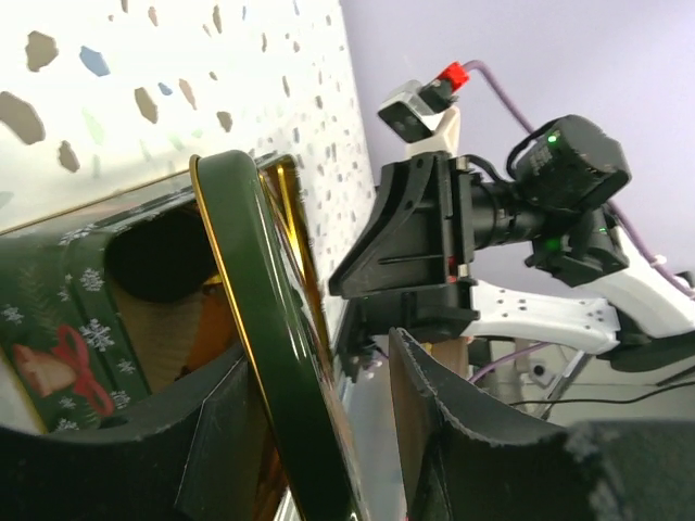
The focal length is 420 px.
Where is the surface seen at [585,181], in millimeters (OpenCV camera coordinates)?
(173, -62, 315)

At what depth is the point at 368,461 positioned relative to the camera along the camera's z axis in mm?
592

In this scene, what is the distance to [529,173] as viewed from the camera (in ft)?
1.086

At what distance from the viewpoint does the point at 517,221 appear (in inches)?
14.03

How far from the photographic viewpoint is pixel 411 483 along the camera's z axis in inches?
3.70

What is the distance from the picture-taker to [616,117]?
653 mm

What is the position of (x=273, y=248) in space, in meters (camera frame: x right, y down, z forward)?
(-0.020, -0.004, 0.106)

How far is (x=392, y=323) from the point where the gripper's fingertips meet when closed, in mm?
414

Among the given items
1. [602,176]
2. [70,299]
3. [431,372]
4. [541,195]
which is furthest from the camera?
[541,195]

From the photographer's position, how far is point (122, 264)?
0.189m

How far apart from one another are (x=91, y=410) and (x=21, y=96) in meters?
0.118

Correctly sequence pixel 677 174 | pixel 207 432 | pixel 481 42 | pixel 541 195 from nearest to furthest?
pixel 207 432, pixel 541 195, pixel 481 42, pixel 677 174

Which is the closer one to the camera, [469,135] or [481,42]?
[481,42]

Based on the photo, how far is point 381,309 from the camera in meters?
0.560

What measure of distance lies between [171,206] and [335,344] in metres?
0.366

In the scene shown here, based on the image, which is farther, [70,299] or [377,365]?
[377,365]

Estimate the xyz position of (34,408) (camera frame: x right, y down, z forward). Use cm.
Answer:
(-11.5, 5.2, 15.0)

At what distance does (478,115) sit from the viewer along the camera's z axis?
694 mm

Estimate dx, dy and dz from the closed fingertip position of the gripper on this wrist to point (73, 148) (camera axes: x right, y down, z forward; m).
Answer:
(-0.110, -0.073, 0.027)

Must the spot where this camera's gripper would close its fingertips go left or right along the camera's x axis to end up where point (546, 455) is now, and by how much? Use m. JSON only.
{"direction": "right", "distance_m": 0.026}

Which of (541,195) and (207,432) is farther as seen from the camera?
(541,195)

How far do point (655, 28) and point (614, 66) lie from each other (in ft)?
0.199

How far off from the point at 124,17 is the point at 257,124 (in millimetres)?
138

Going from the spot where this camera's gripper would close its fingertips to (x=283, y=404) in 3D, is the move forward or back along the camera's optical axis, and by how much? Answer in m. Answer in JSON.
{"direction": "back", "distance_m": 0.042}

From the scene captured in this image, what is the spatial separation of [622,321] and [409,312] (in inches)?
10.55

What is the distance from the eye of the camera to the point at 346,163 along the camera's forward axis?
59.8 cm

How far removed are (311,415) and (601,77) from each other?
2.347 feet
